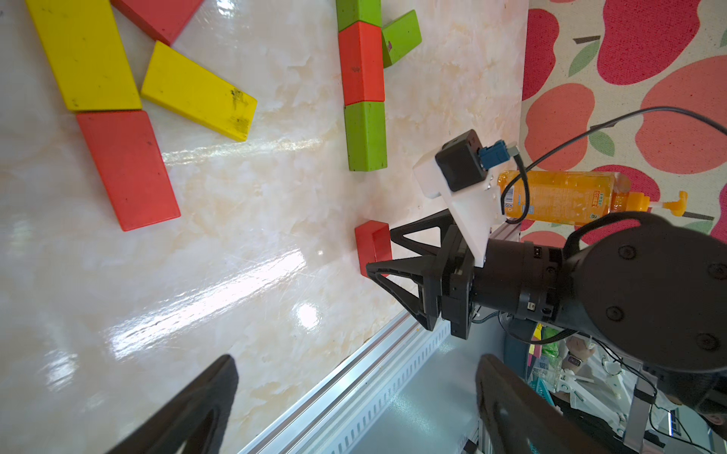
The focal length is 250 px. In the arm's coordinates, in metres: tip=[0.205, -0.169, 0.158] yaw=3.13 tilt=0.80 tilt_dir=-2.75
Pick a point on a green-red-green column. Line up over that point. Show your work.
Green-red-green column: at (361, 63)
Going straight down, the gripper lands at: (231, 265)
Error right in the image ≈ 0.114 m
Error up in the image ≈ 0.157 m
Image right, in the arm's axes = (cos(yaw), sin(yaw)) = (cos(3.13), sin(3.13)) = (-1.000, 0.012)
Image up, in the arm's axes = (-sin(yaw), cos(yaw)) = (-0.012, -1.000)
Move = error right · image right + error up · image up = 0.114 · (-1.000, 0.012) + 0.157 · (-0.012, -1.000) = (-0.116, -0.156) m
Target = tip + move = (0.205, -0.169) + (-0.116, -0.156) = (0.089, -0.325) m
Length of the move = √((-0.116)² + (-0.156)²) = 0.194 m
Lined up to begin with (within 0.02 m)? 0.194 ≥ 0.02, so no
